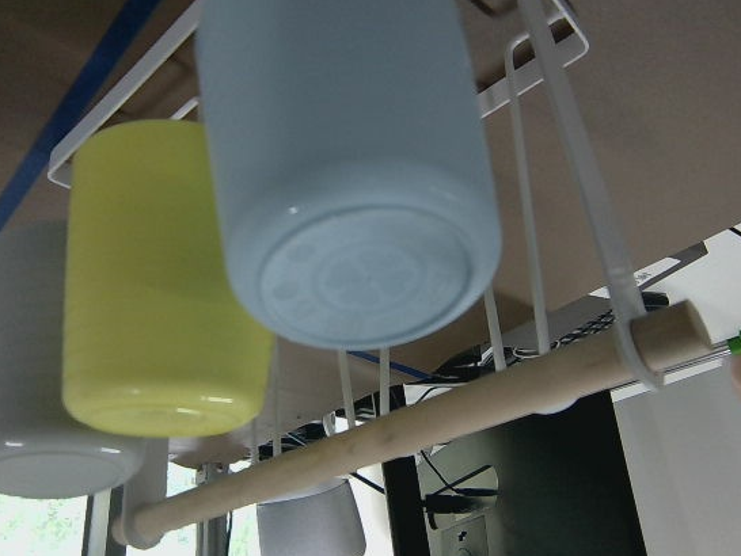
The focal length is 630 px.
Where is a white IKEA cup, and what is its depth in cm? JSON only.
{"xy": [358, 214], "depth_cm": 12.3}
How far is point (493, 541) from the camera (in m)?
0.654
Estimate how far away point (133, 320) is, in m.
0.171
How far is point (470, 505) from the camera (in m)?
0.707
